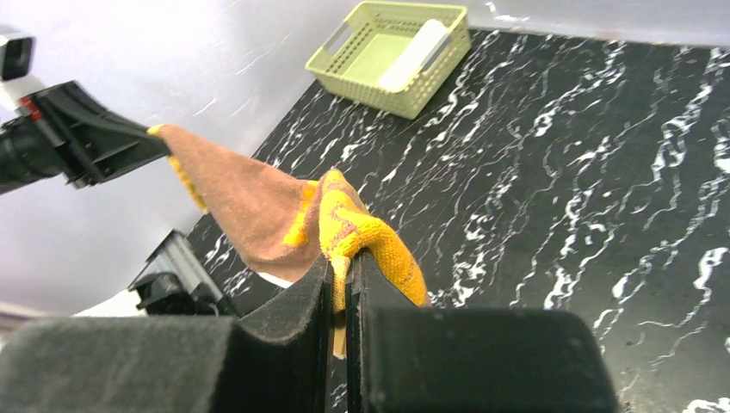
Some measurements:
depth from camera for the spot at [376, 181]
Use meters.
0.660 meters
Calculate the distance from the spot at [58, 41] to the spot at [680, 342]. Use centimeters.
94.8 centimeters
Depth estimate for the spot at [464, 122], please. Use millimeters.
633 millimeters
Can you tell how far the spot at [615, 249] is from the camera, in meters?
0.433 meters
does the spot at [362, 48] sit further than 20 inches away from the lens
yes
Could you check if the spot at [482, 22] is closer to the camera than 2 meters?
yes
